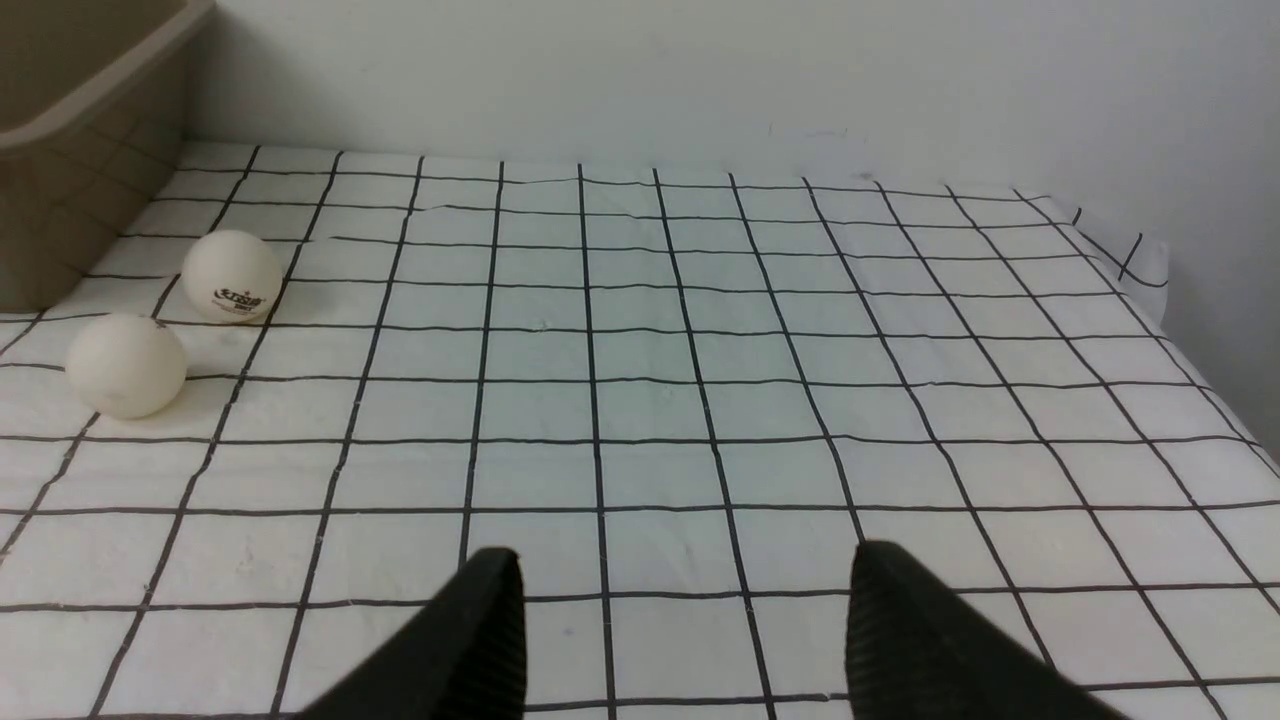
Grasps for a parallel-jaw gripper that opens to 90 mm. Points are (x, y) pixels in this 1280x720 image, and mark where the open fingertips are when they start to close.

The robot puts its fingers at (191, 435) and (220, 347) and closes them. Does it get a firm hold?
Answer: No

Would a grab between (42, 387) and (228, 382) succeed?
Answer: Yes

